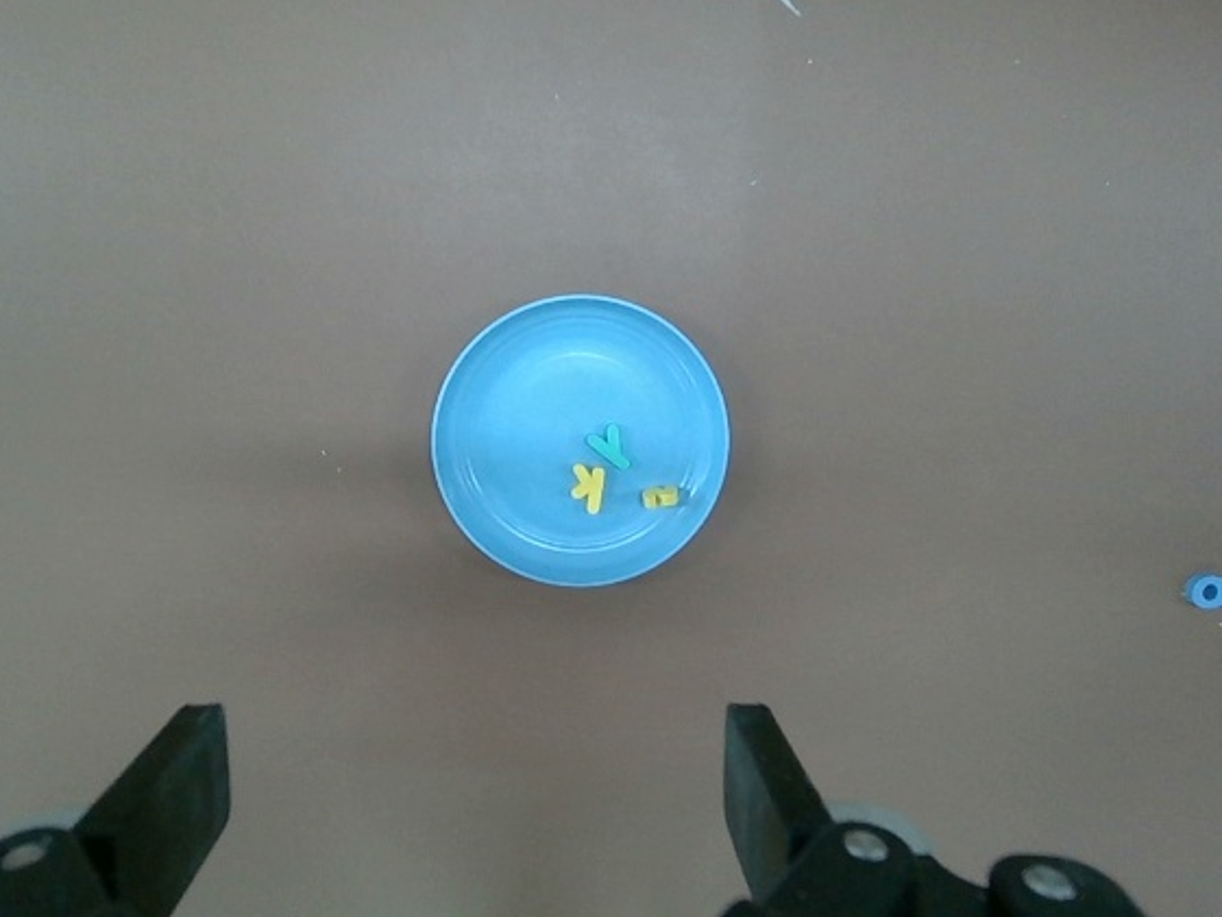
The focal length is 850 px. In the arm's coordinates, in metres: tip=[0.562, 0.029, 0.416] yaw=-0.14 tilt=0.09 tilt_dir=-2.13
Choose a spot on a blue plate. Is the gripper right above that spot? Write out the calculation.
Blue plate: pixel (521, 393)
Going straight down, the gripper lands at: (538, 391)
Offset right in the picture ~ -0.012 m
Offset up in the picture ~ -0.001 m
Picture right, in the arm's axes = (cos(yaw), sin(yaw)) = (cos(-0.14), sin(-0.14)) = (0.990, -0.140)
Picture up, in the arm's axes = (-sin(yaw), cos(yaw)) = (0.140, 0.990)
Move = offset right * picture right + offset up * picture up = -0.012 * (0.990, -0.140) + (-0.001) * (0.140, 0.990) = (-0.012, 0.001) m
Target = tip + move = (0.562, 0.029) + (-0.012, 0.001) = (0.550, 0.030) m
Distance to move = sqrt((-0.012)**2 + 0.001**2) = 0.012 m
Lined up (within 0.02 m)? 0.012 < 0.02, so yes
